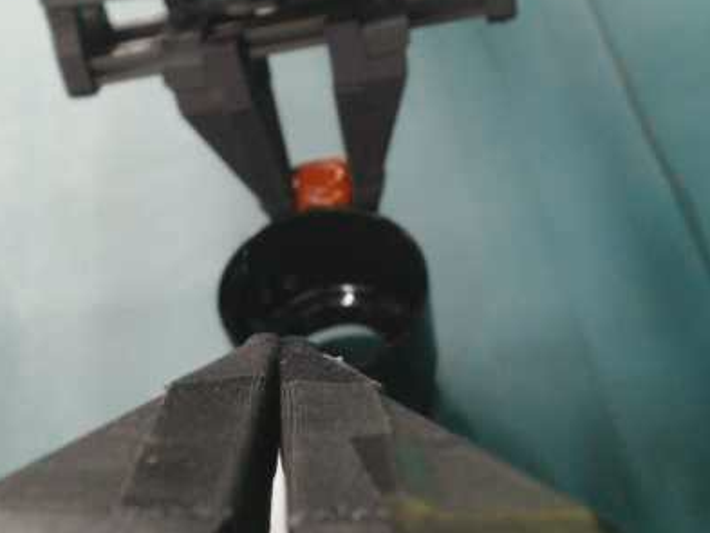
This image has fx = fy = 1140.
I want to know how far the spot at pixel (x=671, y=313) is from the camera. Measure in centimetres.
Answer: 43.4 cm.
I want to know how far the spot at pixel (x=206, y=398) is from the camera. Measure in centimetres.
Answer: 9.6 cm.
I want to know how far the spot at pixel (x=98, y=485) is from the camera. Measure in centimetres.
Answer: 7.6 cm.
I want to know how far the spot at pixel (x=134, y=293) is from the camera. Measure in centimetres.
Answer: 48.2 cm.
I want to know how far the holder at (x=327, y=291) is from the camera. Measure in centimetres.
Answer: 42.6 cm.
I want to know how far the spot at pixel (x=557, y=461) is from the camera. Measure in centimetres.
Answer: 39.5 cm.
